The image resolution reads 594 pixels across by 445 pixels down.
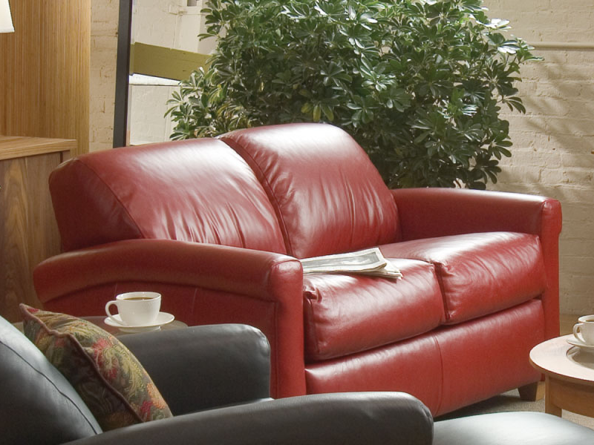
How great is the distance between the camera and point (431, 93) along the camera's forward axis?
4945mm

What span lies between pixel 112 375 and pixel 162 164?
1916mm

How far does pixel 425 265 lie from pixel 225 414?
1787mm

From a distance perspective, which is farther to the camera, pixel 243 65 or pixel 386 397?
pixel 243 65

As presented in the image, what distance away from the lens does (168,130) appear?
223 inches

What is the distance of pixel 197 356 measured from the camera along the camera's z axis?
2720 millimetres

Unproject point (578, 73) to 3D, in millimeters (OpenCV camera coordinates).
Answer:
(985, -525, 5377)

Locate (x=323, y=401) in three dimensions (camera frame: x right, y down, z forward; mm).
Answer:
(36, 242, 2107)

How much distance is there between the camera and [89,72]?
538 centimetres

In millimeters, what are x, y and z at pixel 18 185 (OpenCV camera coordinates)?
(-764, -104, 4438)

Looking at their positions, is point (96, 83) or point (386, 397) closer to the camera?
point (386, 397)

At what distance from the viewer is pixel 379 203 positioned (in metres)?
4.45

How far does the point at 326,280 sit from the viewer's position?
3589mm

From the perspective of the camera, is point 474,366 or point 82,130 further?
point 82,130

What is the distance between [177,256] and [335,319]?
0.39 m

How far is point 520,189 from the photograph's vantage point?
560 cm

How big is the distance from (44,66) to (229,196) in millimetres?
1015

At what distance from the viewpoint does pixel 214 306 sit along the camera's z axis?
351 centimetres

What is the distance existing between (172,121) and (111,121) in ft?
1.76

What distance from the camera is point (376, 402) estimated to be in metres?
2.12

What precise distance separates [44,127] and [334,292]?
1.61 meters

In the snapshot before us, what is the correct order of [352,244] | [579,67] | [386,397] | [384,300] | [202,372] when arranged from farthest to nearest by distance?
[579,67]
[352,244]
[384,300]
[202,372]
[386,397]

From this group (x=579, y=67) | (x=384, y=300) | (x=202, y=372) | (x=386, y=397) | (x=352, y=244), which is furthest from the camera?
(x=579, y=67)
